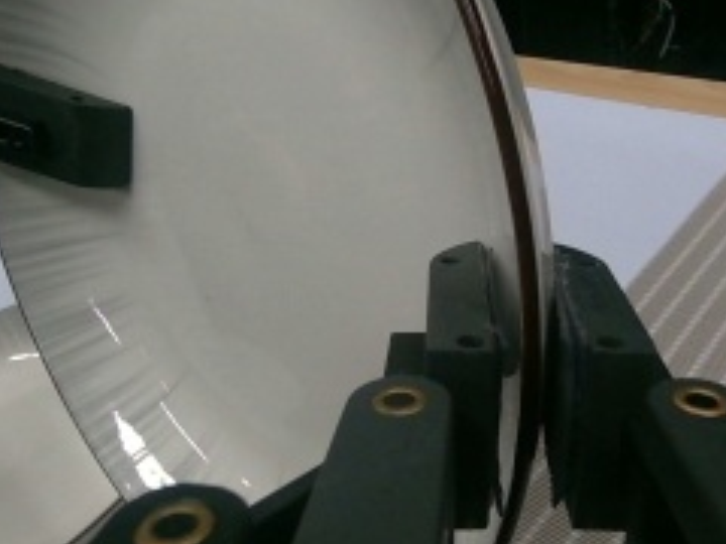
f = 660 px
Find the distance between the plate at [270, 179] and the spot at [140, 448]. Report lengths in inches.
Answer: 3.6 inches.
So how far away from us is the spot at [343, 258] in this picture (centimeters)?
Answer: 15.0 centimeters.
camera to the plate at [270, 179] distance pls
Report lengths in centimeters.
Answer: 16.4 centimeters.
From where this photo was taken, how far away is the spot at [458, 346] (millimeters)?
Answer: 75 millimeters.
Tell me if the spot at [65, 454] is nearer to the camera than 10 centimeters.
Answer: No.
